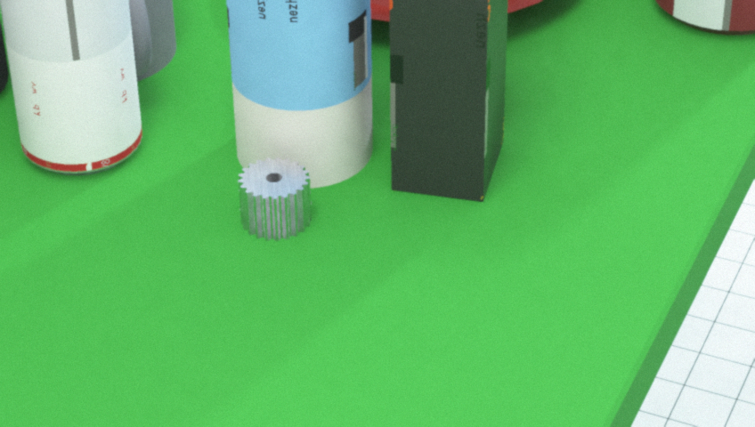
[request] distance camera the gear near (275, 198)
Measure in mm. Number only.
[reply] 782
[request] Straight-line distance, the spot at pixel (479, 61) to the gear near (275, 198)? Measure in mm. Number only.
[reply] 100
[request] The spot at pixel (125, 158) from the spot at pixel (418, 173), distance? Measure in mm. Number only.
[reply] 129
[request] Depth estimate for the spot at pixel (479, 61), please. Measure in mm. Number only.
[reply] 773
[request] Give me the depth of the spot at pixel (490, 173). Measure in mm. Number only.
[reply] 823
[request] Estimate the distance from the camera to the spot at pixel (418, 173). Measure in mm. Number only.
[reply] 814
